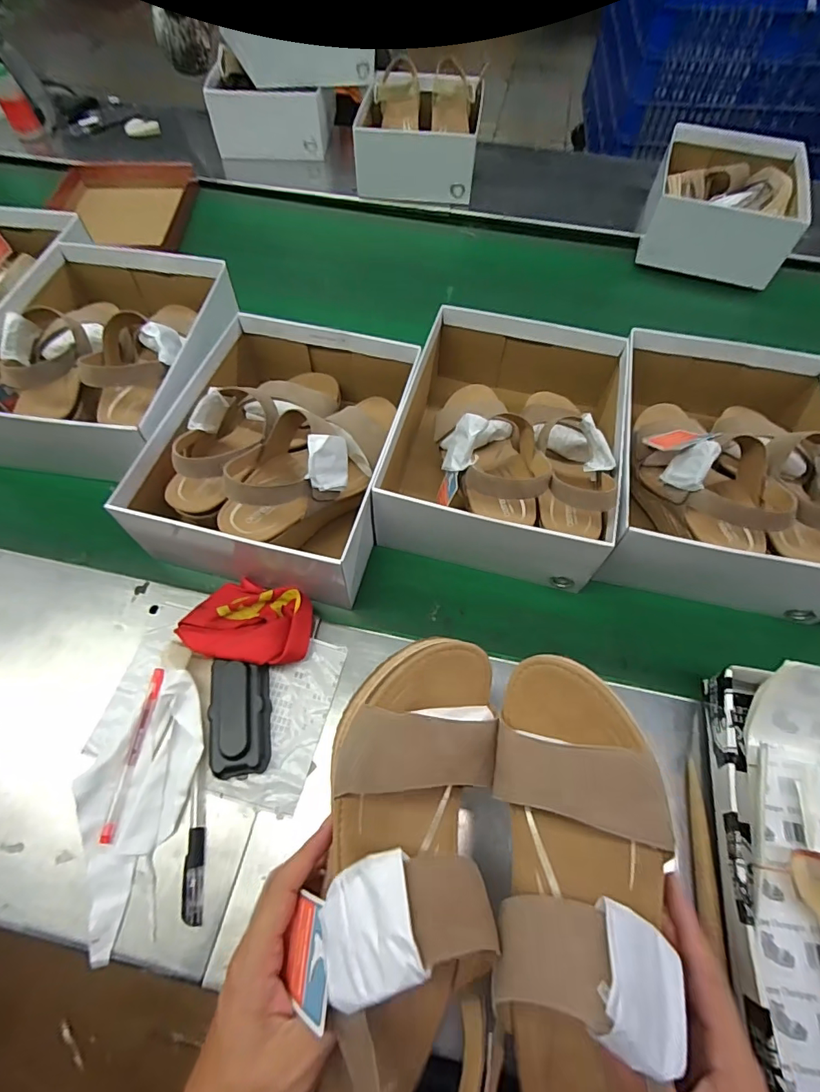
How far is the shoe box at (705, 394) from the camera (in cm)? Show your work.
Edge pixels: (712, 338), (712, 605)
Real span ~ 30.1 cm
Span in pixels = 605 - 338 = 267 px
Focal length ~ 480 px
Depth = focal length * real span / span in pixels = 480 * 30.1 / 267 = 54.1 cm
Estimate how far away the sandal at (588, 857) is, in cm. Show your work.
Edge pixels: (583, 666), (583, 1091)
Real span ~ 21.9 cm
Span in pixels = 1091 - 666 = 425 px
Depth = focal length * real span / span in pixels = 480 * 21.9 / 425 = 24.7 cm
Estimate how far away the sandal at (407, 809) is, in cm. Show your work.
Edge pixels: (418, 641), (407, 1091)
Real span ~ 24.6 cm
Span in pixels = sqrt((418 - 407)**2 + (1091 - 641)**2) = 450 px
Depth = focal length * real span / span in pixels = 480 * 24.6 / 450 = 26.2 cm
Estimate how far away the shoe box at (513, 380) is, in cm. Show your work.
Edge pixels: (535, 321), (485, 572)
Real span ~ 29.7 cm
Span in pixels = sqrt((535 - 485)**2 + (572 - 321)**2) = 256 px
Depth = focal length * real span / span in pixels = 480 * 29.7 / 256 = 55.7 cm
